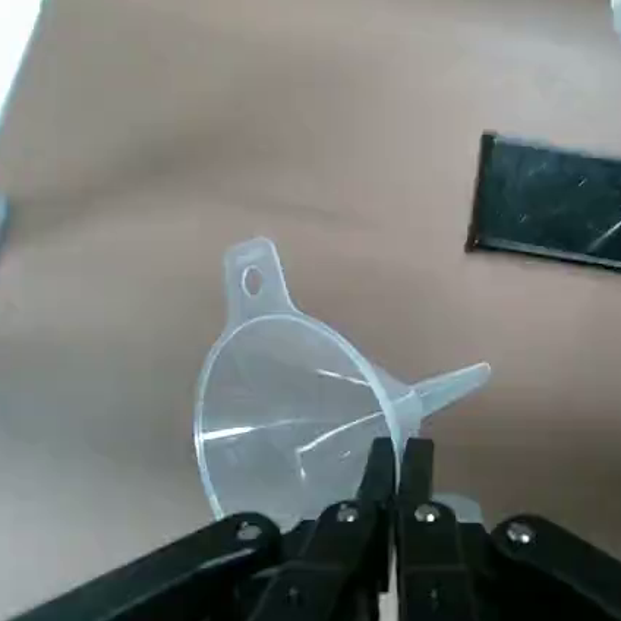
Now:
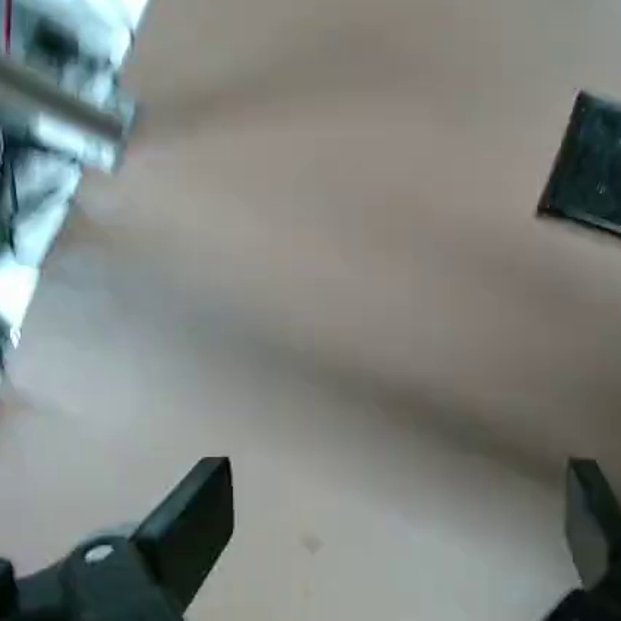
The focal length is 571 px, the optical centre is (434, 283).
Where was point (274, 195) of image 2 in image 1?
[186, 277]
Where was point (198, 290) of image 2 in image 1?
[110, 397]
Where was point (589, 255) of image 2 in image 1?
[523, 283]
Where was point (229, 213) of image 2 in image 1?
[136, 304]
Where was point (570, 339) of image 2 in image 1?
[523, 368]
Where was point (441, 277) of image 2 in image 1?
[382, 332]
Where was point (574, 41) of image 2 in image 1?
[467, 87]
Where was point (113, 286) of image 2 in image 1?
out of view
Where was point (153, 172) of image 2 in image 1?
[37, 274]
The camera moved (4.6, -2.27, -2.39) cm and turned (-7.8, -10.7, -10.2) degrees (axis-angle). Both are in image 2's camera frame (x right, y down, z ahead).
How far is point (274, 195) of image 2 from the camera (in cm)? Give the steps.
Same point in image 1: (186, 277)
Lens distortion: small
With the camera's turn undone = (186, 277) rotated by (7.8, 10.7, 10.2) degrees = (313, 169)
Parallax in x = 313 - 274 = 39 px
Pixels from centre = 313 - 434 = -121 px
Depth = (focal length × move right - pixels from centre × move ahead) / parallax = (571 × 4.6 - (-121) × (-2.39)) / 39 = (2626.6 - 289.19) / 39 = 2337.41 / 39 = 59.9 cm
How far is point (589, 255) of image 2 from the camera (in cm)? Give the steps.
Same point in image 1: (523, 283)
Lens distortion: small
With the camera's turn undone = (523, 283) rotated by (7.8, 10.7, 10.2) degrees = (643, 230)
Parallax in x = 643 - 589 = 54 px
Pixels from centre = 643 - 434 = 209 px
Depth = (focal length × move right - pixels from centre × move ahead) / parallax = (571 × 4.6 - 209 × (-2.39)) / 54 = (2626.6 - (-499.51)) / 54 = 3126.11 / 54 = 57.9 cm
